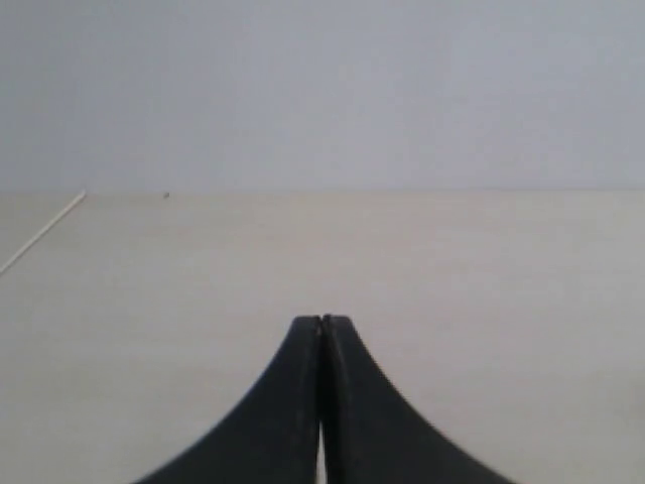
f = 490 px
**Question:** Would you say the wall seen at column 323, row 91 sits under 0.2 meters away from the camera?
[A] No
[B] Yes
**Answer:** A

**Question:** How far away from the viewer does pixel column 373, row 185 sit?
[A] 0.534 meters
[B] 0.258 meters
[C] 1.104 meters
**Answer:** A

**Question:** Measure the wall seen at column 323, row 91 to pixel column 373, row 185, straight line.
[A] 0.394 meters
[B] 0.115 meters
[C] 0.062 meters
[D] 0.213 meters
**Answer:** B

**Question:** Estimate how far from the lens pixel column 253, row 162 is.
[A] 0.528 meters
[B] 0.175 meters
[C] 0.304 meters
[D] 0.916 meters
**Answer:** A

